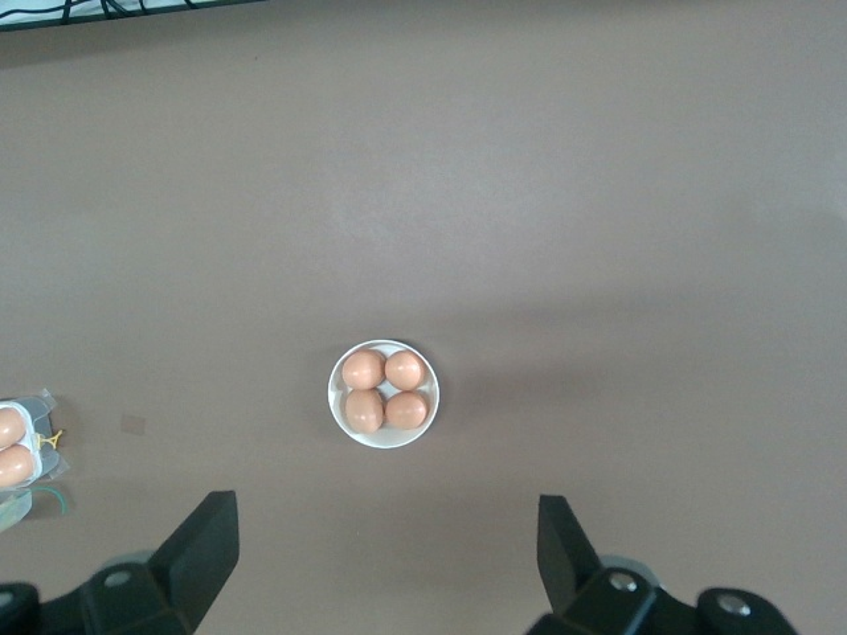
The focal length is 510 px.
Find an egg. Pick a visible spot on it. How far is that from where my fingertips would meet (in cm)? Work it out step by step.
Where the fingertips would meet: at (393, 506), depth ~ 16.4 cm
Egg: at (406, 409), depth ~ 54.9 cm
Forward = object depth - fingertip depth = 54.9 - 16.4 = 38.5 cm
Right of the fingertips ~ -1.0 cm
Down from the fingertips ~ 3.6 cm
Distance = sqrt(forward**2 + right**2 + down**2) = sqrt(38.5**2 + (-1.0)**2 + 3.6**2) = 38.7 cm
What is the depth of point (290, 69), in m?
0.552
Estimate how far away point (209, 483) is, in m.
0.621
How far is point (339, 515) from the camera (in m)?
0.616
